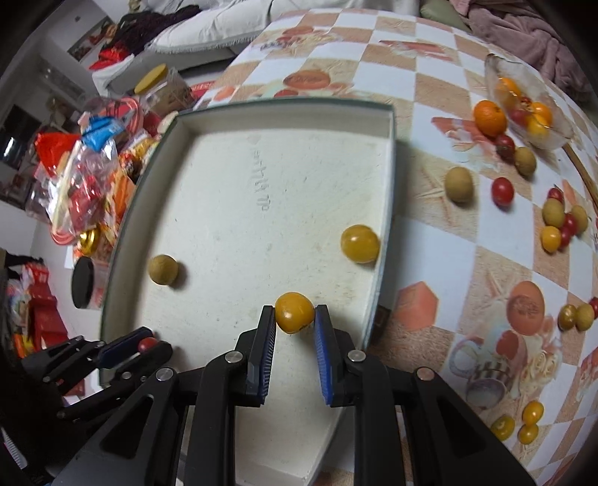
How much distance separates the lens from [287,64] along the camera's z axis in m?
0.212

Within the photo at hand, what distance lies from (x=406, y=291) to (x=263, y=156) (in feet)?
0.494

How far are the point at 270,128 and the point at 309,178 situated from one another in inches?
2.80

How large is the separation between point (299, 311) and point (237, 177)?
0.124 metres

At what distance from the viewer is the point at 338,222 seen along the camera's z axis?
0.151 meters

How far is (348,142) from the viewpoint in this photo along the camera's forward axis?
0.537 feet

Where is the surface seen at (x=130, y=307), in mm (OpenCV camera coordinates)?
(-160, 52, 180)

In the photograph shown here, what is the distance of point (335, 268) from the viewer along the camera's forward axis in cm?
14.5

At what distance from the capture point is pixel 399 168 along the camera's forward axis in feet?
0.498

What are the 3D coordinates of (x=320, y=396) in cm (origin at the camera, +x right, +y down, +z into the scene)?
(1.8, 9.2, 12.8)

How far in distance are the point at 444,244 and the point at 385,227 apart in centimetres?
5.7

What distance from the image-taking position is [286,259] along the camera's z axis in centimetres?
15.3

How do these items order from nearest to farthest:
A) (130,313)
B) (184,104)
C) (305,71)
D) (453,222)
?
(453,222)
(130,313)
(305,71)
(184,104)

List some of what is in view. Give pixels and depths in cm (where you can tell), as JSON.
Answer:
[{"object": "orange", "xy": [490, 117]}, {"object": "yellow tomato", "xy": [294, 312], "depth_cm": 11.4}]

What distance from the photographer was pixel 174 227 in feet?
0.609

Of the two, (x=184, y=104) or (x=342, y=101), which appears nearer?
(x=342, y=101)

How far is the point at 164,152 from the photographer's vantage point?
18.8 centimetres

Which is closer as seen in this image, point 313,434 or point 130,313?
point 313,434
